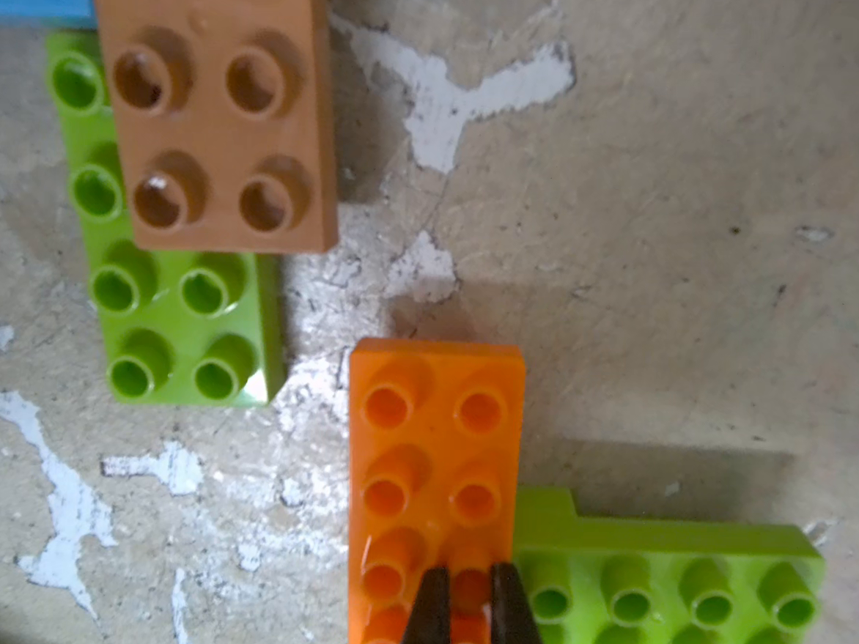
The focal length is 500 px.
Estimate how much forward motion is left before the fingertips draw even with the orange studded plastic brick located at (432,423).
0.7 cm.

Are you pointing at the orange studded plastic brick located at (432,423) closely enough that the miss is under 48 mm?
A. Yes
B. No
A

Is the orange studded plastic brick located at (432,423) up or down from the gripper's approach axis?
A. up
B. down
A

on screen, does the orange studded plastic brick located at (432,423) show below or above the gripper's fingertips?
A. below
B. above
B

